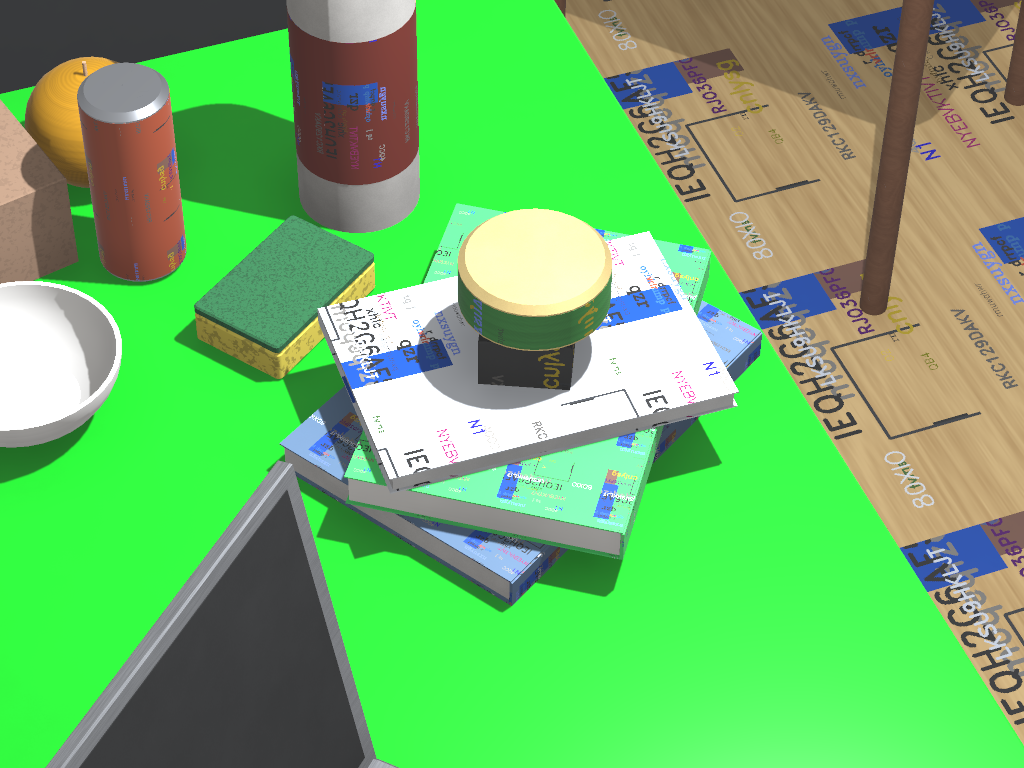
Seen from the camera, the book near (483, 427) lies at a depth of 4.8 feet.
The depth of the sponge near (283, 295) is 5.1 feet.
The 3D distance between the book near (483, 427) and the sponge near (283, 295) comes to 0.6 feet.
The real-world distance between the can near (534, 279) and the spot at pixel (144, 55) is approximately 2.7 feet.
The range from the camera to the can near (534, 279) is 4.7 feet.
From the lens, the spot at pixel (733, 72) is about 9.7 feet away.
